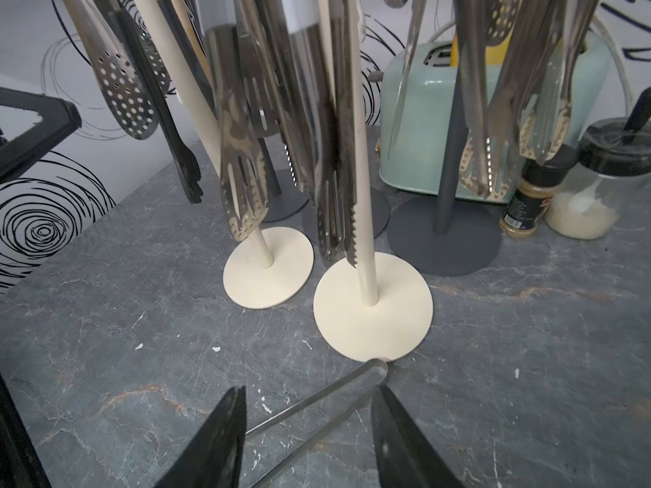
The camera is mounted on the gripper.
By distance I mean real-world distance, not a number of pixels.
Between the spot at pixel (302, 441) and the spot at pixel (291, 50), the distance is 289mm.
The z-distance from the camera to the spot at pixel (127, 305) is 403mm.
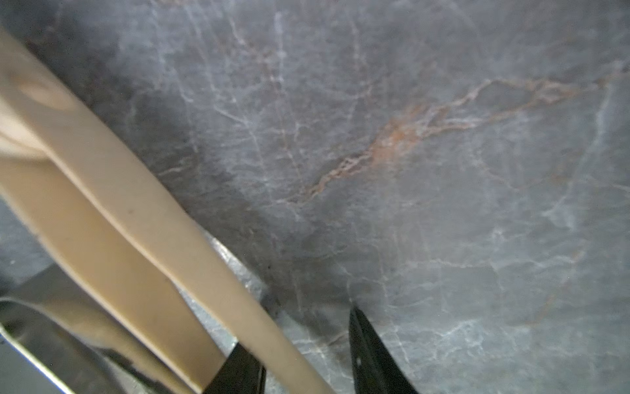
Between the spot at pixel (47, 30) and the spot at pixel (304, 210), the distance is 85mm.
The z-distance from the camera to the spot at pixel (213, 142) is 69mm.
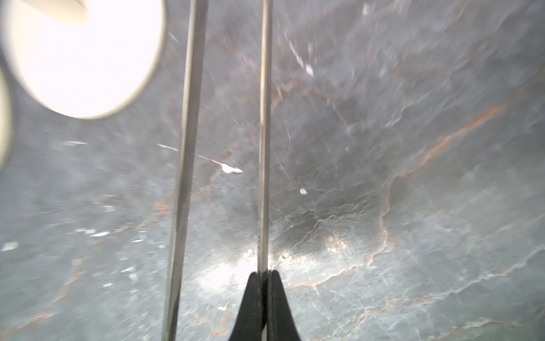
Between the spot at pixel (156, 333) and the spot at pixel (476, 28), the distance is 304mm.
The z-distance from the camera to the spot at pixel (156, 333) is 157mm.
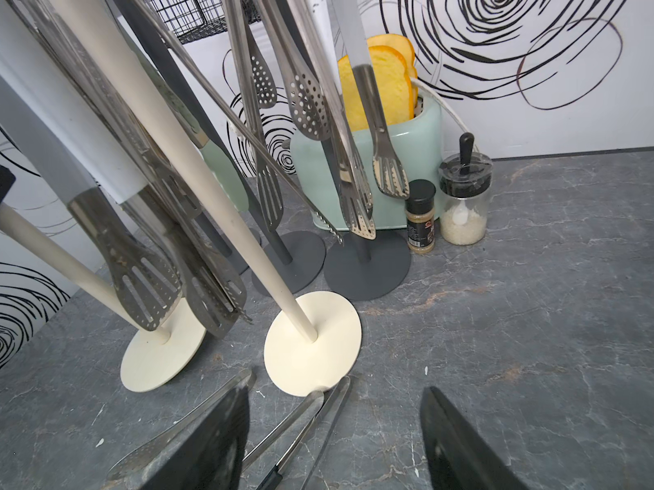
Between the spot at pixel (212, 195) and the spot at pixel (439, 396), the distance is 193mm.
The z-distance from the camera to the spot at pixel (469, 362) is 300mm.
